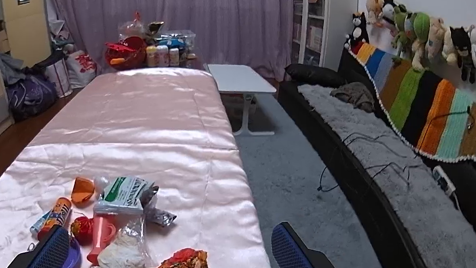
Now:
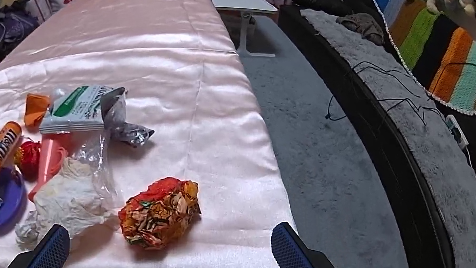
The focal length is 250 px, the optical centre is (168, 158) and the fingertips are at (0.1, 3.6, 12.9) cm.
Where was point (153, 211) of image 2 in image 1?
out of view
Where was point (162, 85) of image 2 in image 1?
[180, 178]
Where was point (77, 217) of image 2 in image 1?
out of view
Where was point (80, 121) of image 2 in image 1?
[126, 207]
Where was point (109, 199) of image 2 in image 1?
[147, 261]
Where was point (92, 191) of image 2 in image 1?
[139, 255]
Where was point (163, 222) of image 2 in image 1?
out of view
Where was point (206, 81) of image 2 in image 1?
[213, 175]
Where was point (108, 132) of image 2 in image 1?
[144, 216]
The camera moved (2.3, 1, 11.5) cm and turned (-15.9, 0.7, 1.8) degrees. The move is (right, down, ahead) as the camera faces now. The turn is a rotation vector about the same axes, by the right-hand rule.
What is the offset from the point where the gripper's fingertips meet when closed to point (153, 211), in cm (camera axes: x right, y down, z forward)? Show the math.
In image 1: out of view, so can't triangulate
Depth by eye ≈ 16.8 cm
Right of the camera = (x - centre x) × depth / focal length = (153 - 168) × 16.8 / 250 = -1.0 cm
Down from the camera = (y - centre y) × depth / focal length = (211 - 158) × 16.8 / 250 = 3.6 cm
From the fingertips = (right, down, depth) - fingertips = (-1.0, 3.6, 16.8) - (0.1, 3.6, 12.9) = (-1.1, 0.0, 3.9) cm
Between the fingers? no
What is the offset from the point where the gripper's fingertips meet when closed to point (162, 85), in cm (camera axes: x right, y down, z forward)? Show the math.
In image 1: (180, 178)
Lens distortion: too large to triangulate
Depth by eye ≈ 33.0 cm
Right of the camera ≈ -0.9 cm
Down from the camera ≈ -9.9 cm
From the fingertips = (right, down, depth) - fingertips = (-0.9, -9.9, 33.0) - (0.1, 3.6, 12.9) = (-1.0, -13.5, 20.1) cm
Between the fingers? no
